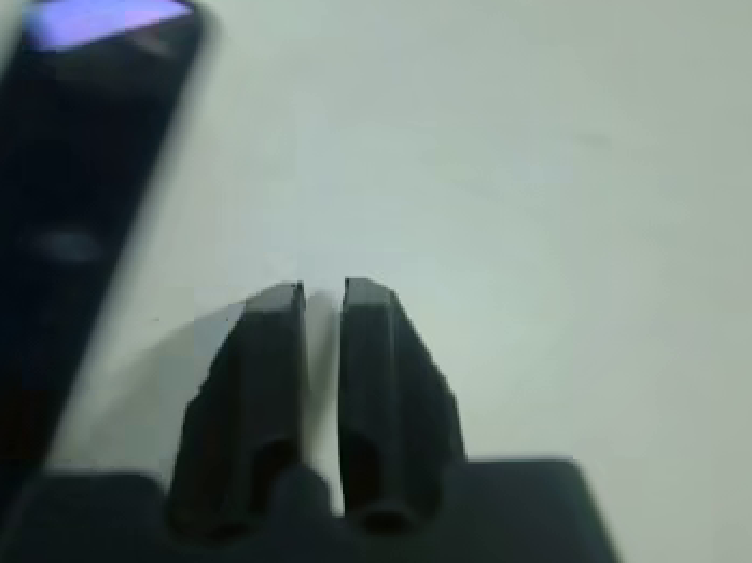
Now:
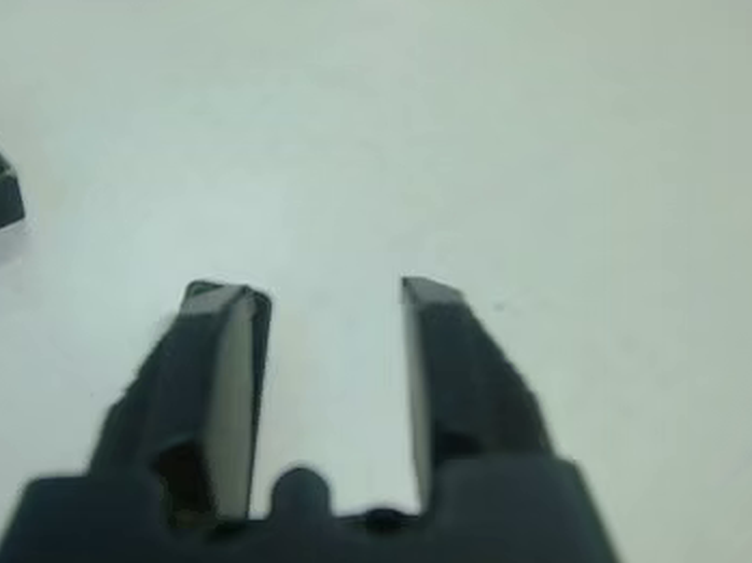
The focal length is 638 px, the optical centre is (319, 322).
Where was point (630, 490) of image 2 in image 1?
[697, 452]
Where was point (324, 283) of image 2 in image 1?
[327, 19]
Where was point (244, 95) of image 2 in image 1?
out of view
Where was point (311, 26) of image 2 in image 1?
out of view
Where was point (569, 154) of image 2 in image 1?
out of view
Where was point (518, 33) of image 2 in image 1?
out of view
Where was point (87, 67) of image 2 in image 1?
out of view
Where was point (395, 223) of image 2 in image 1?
out of view
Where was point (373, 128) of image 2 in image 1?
out of view
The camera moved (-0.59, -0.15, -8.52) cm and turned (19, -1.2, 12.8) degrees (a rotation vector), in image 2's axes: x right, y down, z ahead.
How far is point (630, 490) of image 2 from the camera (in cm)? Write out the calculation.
In image 1: (697, 452)
Lens distortion: small
Corrected for the turn = (697, 452) rotated by (-19, 1.2, -12.8) degrees = (806, 593)
Parallax in x = 806 - 630 = 176 px
Pixels from centre = 806 - 319 = 487 px
Depth = (focal length · move right - pixels from centre · move ahead) / parallax = (638 · (-0.59) - 487 · (-8.52)) / 176 = (-376.42 - (-4149.24)) / 176 = 3772.82 / 176 = 21.4 cm
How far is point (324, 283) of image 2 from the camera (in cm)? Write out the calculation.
In image 1: (327, 19)
Lens distortion: small
Corrected for the turn = (327, 19) rotated by (-19, 1.2, -12.8) degrees = (300, 253)
Parallax in y = 253 - 283 = -30 px
Pixels from centre = 253 - 322 = -69 px
Depth = (focal length · move down - pixels from centre · move ahead) / parallax = (638 · (-0.15) - (-69) · (-8.52)) / (-30) = (-95.7 - 587.88) / (-30) = -683.58 / (-30) = 22.8 cm
